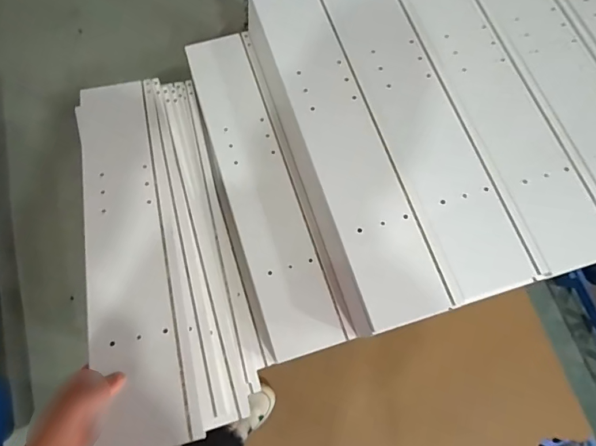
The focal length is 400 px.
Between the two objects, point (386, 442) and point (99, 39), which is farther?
point (99, 39)

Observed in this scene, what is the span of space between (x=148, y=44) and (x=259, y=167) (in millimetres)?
1104

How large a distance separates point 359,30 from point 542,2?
299 millimetres

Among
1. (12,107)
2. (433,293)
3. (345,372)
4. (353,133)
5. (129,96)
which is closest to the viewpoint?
(433,293)

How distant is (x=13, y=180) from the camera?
1.206 meters

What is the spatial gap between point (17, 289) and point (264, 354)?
3.127 ft

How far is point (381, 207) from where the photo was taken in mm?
542

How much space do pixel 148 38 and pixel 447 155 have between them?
4.330 ft

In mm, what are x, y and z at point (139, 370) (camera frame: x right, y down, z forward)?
(-187, 172, 465)

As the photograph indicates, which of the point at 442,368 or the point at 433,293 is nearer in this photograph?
the point at 433,293

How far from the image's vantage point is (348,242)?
1.728ft

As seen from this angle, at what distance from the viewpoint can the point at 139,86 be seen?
2.112 ft

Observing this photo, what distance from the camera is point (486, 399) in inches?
41.96

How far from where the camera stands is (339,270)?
611 mm

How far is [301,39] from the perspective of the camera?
23.61 inches

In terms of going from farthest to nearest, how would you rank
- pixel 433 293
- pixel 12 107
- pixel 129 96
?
pixel 12 107 > pixel 129 96 > pixel 433 293

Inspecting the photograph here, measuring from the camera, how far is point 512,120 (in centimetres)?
58.7

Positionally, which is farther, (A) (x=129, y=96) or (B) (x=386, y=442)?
(B) (x=386, y=442)

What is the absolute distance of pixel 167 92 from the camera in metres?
0.696

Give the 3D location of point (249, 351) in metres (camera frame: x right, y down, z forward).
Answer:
(-0.080, 0.207, 0.655)

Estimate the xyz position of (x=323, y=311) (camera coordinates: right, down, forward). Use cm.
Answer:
(3.6, 12.9, 60.3)

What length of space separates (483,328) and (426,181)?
687 mm

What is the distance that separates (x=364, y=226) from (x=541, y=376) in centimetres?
84.3
